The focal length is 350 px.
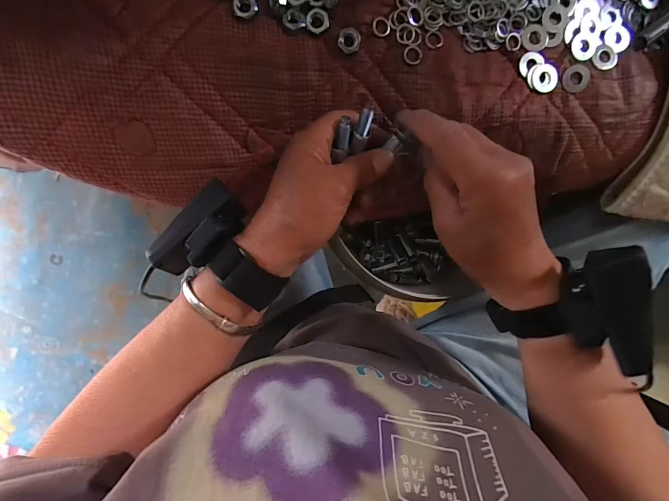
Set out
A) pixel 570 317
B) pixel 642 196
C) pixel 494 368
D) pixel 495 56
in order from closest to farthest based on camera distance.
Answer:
pixel 570 317 < pixel 495 56 < pixel 642 196 < pixel 494 368

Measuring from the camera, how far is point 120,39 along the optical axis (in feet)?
0.751

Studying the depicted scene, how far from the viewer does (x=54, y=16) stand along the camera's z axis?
217 mm

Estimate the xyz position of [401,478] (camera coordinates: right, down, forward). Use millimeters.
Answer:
(33, 113, 175)

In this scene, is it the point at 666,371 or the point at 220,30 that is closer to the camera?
the point at 220,30

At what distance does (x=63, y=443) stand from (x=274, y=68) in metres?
0.277

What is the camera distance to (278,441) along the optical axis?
0.174 meters

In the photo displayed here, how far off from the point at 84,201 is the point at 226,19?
2.015 feet

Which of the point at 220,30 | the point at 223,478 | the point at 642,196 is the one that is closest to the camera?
the point at 223,478

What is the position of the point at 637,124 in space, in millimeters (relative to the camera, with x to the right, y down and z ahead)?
(256, -106, 300)

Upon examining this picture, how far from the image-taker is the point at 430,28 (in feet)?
0.881

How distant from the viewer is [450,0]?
0.267 meters

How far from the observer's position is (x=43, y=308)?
69.8 cm

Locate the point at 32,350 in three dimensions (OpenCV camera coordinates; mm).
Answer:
(-594, 197, 697)

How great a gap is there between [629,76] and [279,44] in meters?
0.286

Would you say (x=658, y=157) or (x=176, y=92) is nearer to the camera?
(x=176, y=92)

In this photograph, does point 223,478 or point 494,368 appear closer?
point 223,478

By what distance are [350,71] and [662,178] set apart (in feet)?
0.936

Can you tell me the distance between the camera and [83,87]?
0.228 m

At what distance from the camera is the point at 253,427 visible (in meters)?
0.182

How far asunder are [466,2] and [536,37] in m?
0.065

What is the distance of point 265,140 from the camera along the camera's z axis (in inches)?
10.95

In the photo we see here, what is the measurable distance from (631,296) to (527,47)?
0.207 metres
